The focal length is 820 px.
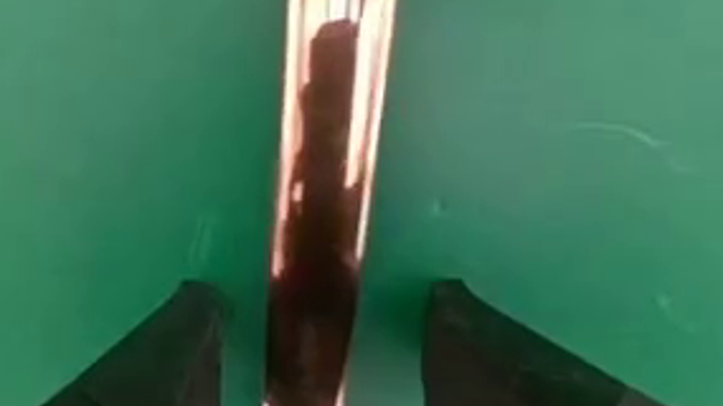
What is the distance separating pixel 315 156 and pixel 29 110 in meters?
0.036

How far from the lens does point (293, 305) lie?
0.335ft

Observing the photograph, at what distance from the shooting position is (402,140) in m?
0.104

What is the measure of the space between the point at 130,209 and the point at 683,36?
72 mm

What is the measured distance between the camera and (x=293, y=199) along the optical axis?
10.0cm

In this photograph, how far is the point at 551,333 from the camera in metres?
0.110

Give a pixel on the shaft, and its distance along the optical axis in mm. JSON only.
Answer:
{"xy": [320, 224], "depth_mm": 101}

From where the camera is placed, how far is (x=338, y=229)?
0.101 meters

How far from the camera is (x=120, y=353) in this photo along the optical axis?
7.9 centimetres

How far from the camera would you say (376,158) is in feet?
0.342

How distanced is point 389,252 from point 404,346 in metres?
0.012

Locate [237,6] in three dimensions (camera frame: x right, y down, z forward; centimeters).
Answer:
(-1.6, -2.4, 10.0)

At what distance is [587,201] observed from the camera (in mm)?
108

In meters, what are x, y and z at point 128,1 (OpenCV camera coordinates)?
(-0.029, -0.025, 0.098)

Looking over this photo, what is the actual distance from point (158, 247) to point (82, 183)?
13mm
